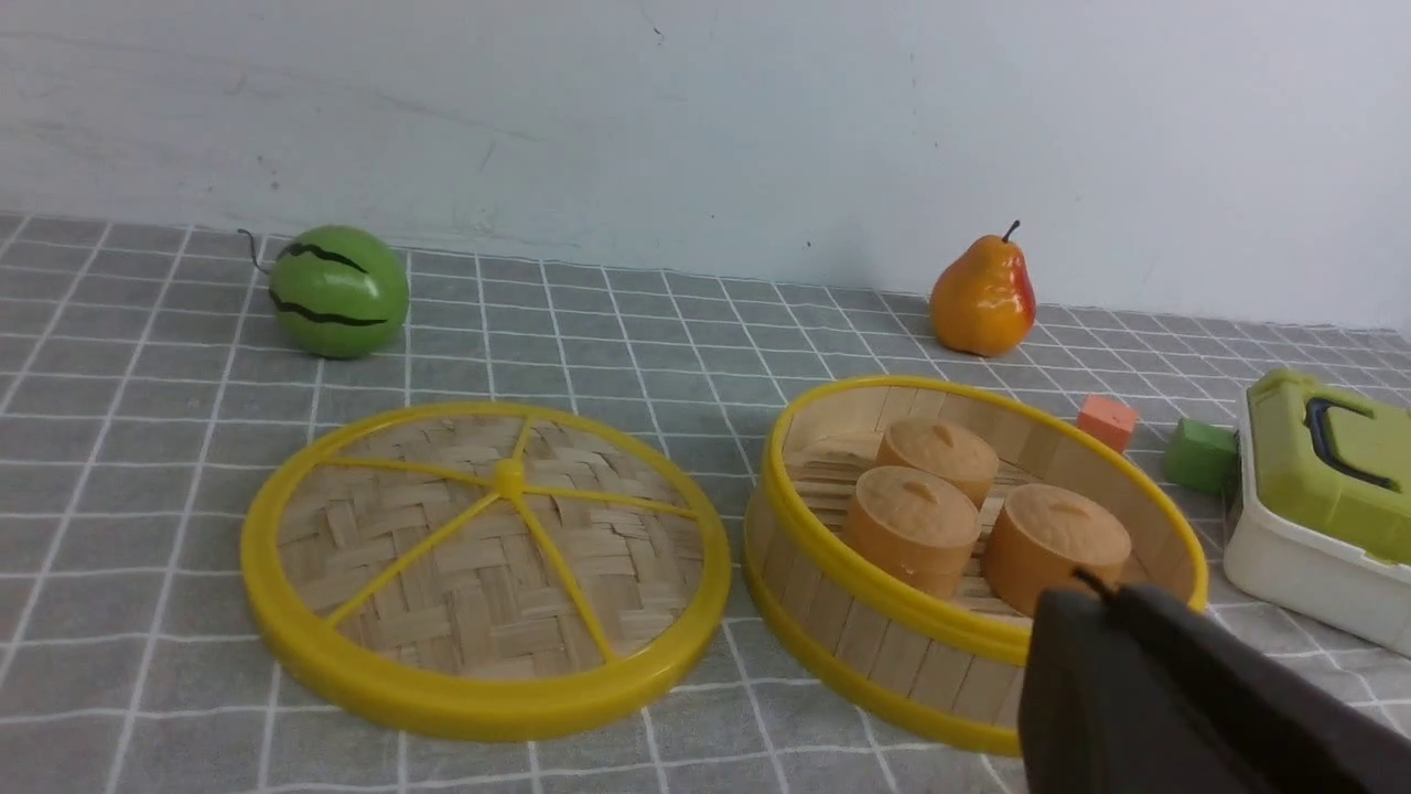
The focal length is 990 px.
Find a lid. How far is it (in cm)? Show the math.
Position in the image: (485, 568)
Edge pixels: (243, 571), (730, 571)
Size in the image = 730 - 243 = 487 px
True size ≈ 21.2 cm
Depth = focal length · true size / size in the image = 990 · 21.2 / 487 = 43.1 cm
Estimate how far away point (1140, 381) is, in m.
0.82
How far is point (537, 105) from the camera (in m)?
0.71
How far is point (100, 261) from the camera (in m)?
0.63
